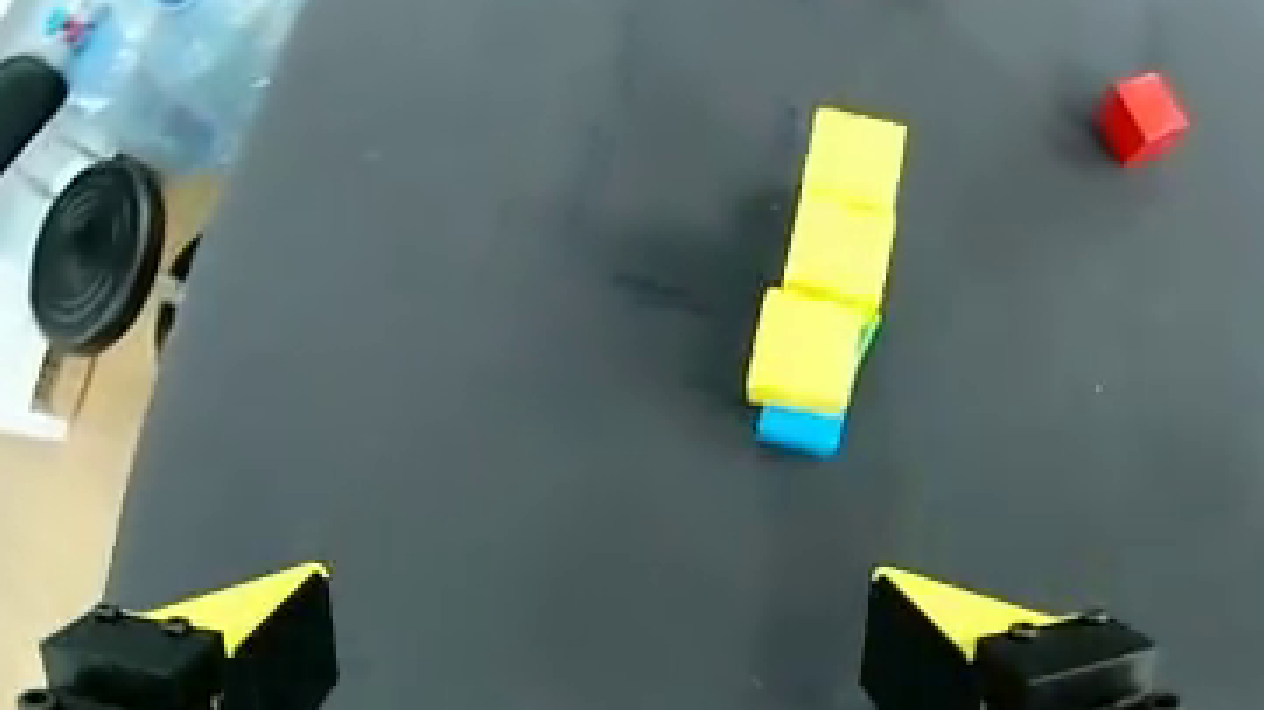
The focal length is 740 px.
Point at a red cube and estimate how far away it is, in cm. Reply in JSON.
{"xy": [1139, 120], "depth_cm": 25.5}
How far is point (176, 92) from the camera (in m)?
1.03
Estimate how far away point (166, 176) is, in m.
1.29
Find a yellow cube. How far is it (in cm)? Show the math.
Position in the image: (807, 355)
Edges: (792, 409), (817, 300)
Size in pixels = √((817 − 792)² + (409 − 300)²) = 112 px
Real size ≈ 3.3 cm
Depth = focal length × real size ÷ size in pixels = 740 × 3.3 ÷ 112 = 21.8 cm
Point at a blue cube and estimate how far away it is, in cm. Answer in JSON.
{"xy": [796, 431], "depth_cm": 26.1}
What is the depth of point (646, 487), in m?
0.29
